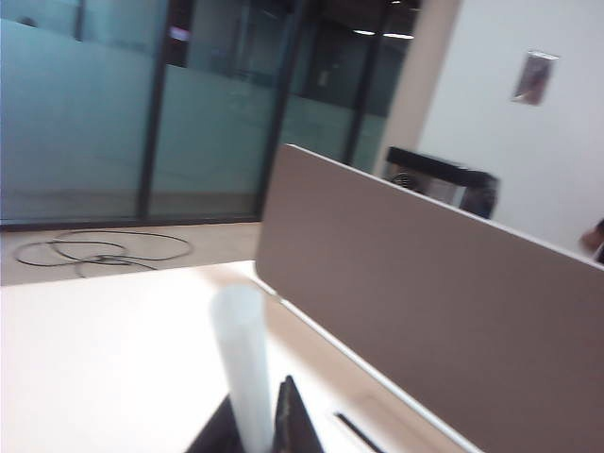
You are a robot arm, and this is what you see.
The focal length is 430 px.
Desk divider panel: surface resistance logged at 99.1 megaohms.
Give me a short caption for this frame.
Gripper view across an office desk
How far away from the viewer does pixel (127, 243) sit? In cm, please. Leave out the unit.
272
Which lies at a shorter distance from the camera: the point seen at (241, 359) or pixel (179, 181)?
point seen at (241, 359)
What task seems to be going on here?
Unclear, but a pale rod-like object is being held up over a desk, perhaps to be moved or placed.
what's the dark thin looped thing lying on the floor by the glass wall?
a cable
Tell me the distance between the camera and the brown partition seen at (424, 293). In cm, please. Leave out the unit.
69
Less than 100cm from the camera: is that where the pale worktop seen at (94, 348) is? Answer yes or no.
yes
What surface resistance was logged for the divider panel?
99.1 megaohms
